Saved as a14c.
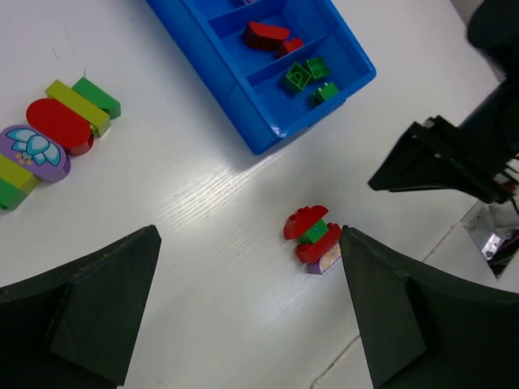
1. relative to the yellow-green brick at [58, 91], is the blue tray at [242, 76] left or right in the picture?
Right
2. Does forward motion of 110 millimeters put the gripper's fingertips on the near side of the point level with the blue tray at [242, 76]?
Yes
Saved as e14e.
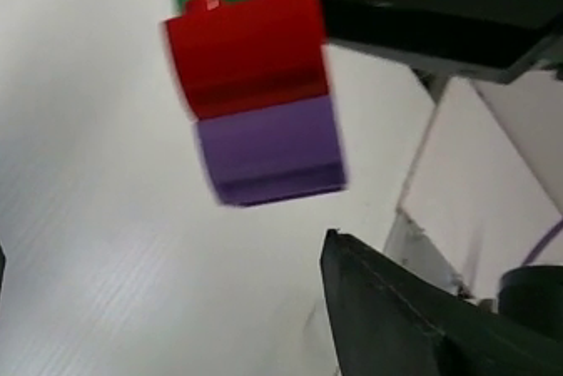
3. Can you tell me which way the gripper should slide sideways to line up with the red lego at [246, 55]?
Right
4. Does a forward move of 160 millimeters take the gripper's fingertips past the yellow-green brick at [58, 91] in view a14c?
No
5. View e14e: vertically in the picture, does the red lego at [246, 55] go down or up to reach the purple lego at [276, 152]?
Down
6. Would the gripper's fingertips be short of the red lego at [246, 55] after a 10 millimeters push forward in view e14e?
Yes
